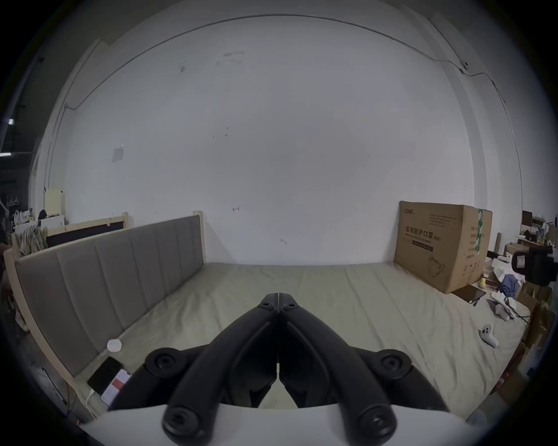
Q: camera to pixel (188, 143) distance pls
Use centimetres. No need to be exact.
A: 107 centimetres.
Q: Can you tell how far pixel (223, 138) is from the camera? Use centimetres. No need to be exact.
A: 106 centimetres.
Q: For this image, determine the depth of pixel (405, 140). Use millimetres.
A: 990 millimetres.
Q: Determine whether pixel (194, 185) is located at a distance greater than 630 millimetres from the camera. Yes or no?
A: Yes.
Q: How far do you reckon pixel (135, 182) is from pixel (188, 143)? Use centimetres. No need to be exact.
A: 66 centimetres.
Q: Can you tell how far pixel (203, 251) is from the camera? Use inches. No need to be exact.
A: 44 inches.
